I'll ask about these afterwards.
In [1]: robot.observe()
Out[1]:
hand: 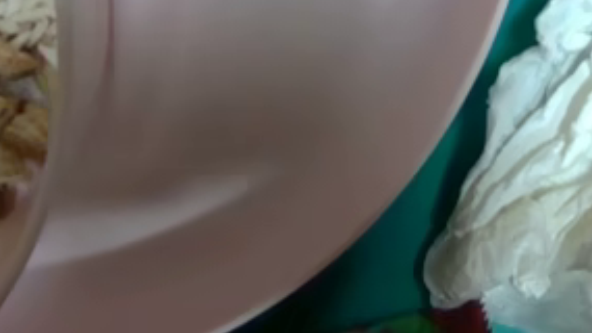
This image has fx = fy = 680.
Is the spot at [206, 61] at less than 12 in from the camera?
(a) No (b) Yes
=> (b)
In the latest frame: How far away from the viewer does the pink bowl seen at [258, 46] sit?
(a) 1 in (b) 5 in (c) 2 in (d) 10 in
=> (b)
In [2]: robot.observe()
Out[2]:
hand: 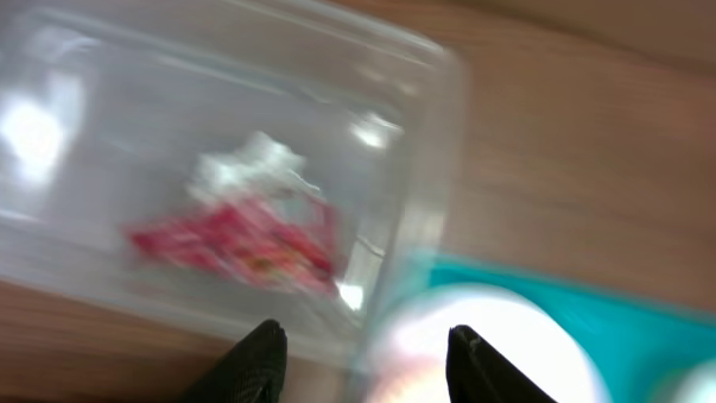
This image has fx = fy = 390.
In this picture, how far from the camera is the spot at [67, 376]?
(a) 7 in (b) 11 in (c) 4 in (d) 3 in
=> (b)
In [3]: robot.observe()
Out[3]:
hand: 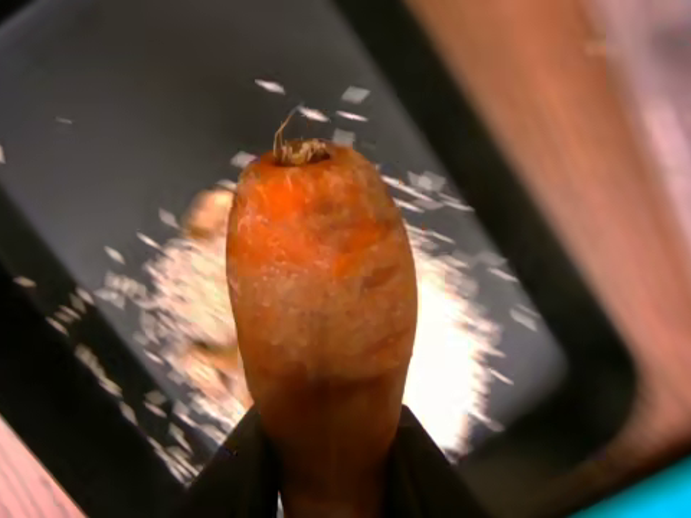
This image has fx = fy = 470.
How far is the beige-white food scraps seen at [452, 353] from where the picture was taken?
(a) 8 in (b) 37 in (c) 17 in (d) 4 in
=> (a)
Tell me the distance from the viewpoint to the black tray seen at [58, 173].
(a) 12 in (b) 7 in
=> (b)
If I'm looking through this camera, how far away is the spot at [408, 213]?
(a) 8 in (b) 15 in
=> (a)
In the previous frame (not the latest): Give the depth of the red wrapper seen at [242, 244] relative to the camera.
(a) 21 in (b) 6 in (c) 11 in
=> (c)
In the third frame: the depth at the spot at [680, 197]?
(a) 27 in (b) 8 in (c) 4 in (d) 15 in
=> (b)
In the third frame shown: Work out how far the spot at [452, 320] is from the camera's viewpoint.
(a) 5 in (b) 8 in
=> (b)
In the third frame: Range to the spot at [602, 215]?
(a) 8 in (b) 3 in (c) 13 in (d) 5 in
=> (a)
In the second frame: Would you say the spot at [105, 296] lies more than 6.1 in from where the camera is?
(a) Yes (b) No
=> (a)
